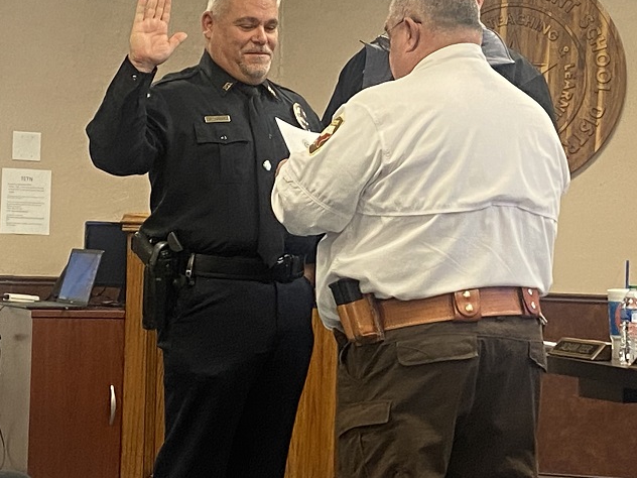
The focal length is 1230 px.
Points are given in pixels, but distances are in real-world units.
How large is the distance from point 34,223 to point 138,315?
1296mm

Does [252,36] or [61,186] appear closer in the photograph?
[252,36]

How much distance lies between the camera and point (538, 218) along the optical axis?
2402 millimetres

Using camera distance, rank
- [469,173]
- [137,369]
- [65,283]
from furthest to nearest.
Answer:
[65,283]
[137,369]
[469,173]

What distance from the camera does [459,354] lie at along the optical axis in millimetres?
2263

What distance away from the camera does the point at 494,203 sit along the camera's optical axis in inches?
91.1

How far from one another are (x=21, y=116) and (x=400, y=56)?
3.14 meters

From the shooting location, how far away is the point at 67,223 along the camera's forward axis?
530cm

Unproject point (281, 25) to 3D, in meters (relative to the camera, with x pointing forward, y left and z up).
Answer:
(5.53, 0.17, 0.96)

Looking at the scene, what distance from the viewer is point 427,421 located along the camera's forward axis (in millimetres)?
2272

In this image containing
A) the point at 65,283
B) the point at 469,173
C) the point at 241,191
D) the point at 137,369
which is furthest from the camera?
the point at 65,283

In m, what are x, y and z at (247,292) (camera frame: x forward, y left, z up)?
(2.86, 0.16, -0.13)

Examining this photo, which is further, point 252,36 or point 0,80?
point 0,80

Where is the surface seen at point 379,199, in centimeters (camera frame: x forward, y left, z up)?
(232, -11, 7)

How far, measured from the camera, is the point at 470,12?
8.04 feet

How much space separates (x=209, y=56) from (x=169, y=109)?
0.66ft

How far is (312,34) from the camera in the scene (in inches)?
214

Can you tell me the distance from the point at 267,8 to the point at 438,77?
755 millimetres

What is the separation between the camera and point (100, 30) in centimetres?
537

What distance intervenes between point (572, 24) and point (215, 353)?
294cm

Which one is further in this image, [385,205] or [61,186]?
[61,186]

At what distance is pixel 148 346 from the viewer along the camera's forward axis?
4081mm

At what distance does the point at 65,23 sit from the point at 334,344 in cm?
210
